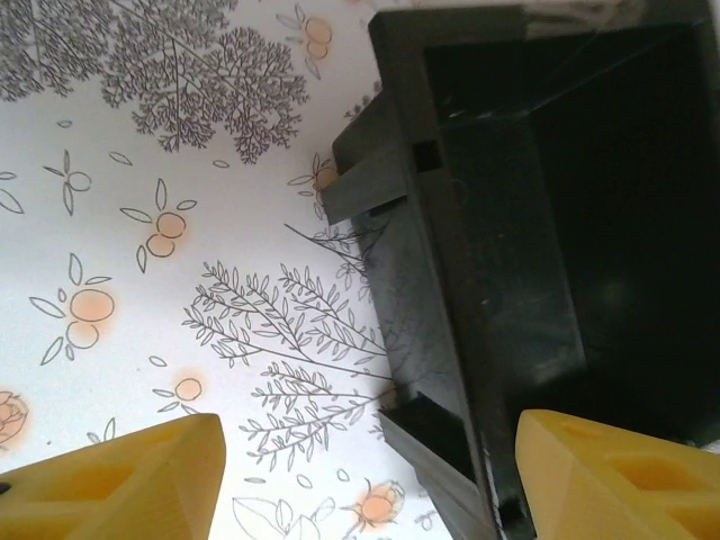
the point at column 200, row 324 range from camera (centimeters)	16
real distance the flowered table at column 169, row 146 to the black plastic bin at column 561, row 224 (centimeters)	16
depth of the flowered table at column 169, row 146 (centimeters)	15
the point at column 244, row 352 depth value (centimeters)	16
